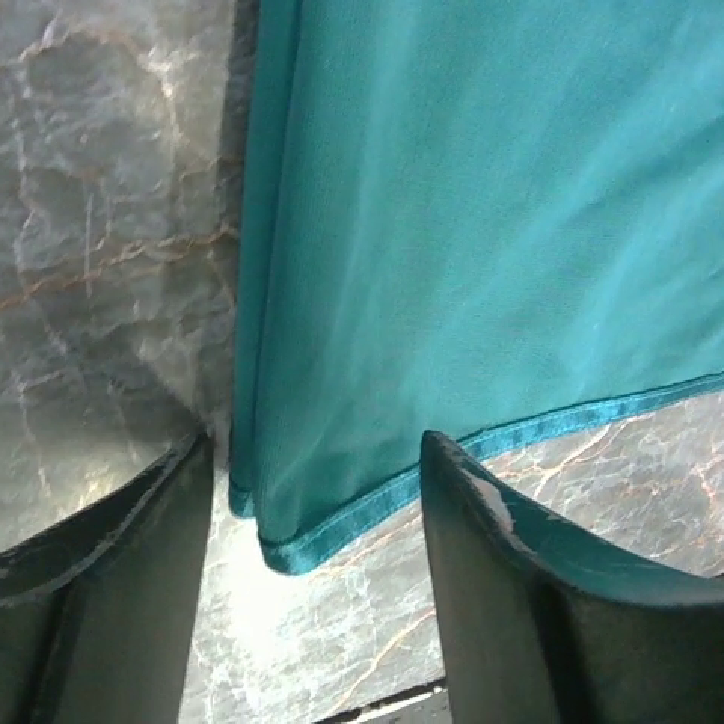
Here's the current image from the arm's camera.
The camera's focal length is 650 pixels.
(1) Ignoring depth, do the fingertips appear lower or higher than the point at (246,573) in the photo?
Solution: In the photo, the fingertips appear higher than the point at (246,573).
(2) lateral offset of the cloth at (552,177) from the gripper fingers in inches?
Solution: 2.3 inches to the right, more or less.
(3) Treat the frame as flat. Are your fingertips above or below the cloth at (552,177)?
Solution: In the frame, the fingertips are below the cloth at (552,177).
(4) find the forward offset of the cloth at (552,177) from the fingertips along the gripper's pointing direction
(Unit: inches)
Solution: Still 2.2 inches.
